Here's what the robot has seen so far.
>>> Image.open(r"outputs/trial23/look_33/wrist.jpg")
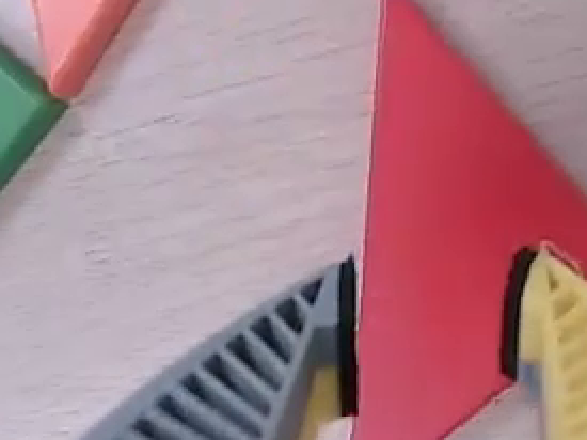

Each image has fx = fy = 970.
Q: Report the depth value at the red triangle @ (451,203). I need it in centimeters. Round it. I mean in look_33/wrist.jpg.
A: 17 cm
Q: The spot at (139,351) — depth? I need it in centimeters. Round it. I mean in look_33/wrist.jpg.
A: 19 cm
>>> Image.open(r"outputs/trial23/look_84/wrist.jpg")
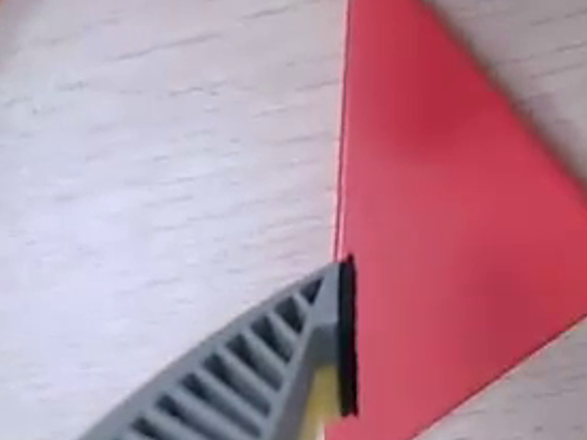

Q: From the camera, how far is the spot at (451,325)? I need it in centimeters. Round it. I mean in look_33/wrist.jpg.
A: 17 cm
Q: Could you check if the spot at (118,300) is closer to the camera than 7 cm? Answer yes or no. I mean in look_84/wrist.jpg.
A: No
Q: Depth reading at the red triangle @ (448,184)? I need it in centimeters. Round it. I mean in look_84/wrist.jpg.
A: 15 cm
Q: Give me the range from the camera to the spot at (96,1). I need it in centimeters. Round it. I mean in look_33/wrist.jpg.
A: 18 cm
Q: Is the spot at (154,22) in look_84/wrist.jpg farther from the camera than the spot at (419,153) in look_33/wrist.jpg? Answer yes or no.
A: No
